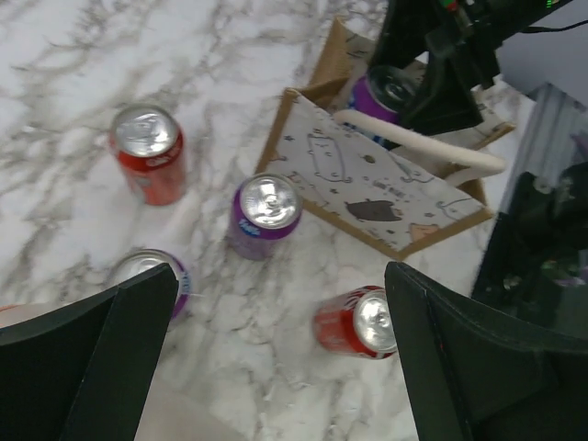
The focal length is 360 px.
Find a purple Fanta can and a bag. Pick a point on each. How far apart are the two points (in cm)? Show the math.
Purple Fanta can: pixel (380, 94), depth ~ 30.5 cm
Bag: pixel (387, 199), depth ~ 37.5 cm
Difference across the image ~ 8.8 cm
Depth difference = 37.5 - 30.5 = 7.0 cm
Total distance = sqrt(difference across the image**2 + depth difference**2) = sqrt(8.8**2 + 7.0**2) = 11.2 cm
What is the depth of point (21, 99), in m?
0.406
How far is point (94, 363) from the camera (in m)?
0.089
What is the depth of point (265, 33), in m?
0.520
